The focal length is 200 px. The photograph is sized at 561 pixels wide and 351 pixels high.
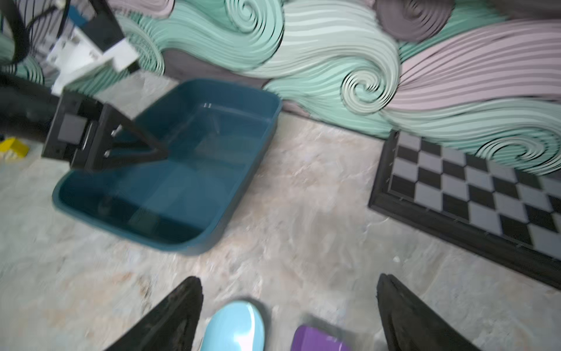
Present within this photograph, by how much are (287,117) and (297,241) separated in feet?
0.981

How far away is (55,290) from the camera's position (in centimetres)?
25.6

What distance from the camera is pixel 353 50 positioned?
38.9 centimetres

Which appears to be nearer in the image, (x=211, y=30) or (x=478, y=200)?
(x=478, y=200)

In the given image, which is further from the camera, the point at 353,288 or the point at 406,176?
the point at 406,176

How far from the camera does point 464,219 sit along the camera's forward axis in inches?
11.94

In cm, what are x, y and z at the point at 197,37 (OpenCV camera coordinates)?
(-21.4, -31.6, 48.6)

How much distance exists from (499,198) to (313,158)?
0.321 meters

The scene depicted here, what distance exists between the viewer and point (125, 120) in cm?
23.3

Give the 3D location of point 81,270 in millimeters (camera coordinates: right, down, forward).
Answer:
(-279, 123, 270)

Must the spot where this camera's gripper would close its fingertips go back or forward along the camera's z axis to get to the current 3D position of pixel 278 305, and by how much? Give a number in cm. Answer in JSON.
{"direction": "forward", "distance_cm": 16.4}

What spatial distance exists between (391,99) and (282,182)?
0.947 feet

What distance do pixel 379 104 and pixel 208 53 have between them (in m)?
0.434

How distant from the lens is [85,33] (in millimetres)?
222

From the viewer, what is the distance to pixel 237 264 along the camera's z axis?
284 mm

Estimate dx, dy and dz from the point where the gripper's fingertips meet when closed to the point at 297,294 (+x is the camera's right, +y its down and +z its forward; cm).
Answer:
(1.8, 10.1, 17.1)

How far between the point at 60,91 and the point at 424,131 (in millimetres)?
602

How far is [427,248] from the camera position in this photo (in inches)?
12.23

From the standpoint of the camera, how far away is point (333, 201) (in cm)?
35.1

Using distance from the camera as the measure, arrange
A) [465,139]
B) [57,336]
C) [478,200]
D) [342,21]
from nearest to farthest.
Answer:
[57,336] → [478,200] → [342,21] → [465,139]

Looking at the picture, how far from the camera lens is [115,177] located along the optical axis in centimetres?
33.9

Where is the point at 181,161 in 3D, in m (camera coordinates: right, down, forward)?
(-0.200, -0.023, 0.384)

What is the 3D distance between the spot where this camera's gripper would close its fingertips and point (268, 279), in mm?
201

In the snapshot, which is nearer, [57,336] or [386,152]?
[57,336]

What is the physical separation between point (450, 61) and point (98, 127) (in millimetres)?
534

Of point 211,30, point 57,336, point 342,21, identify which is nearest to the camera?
point 57,336

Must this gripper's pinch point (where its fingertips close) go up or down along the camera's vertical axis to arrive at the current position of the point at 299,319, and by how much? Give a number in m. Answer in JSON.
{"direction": "down", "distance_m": 0.122}
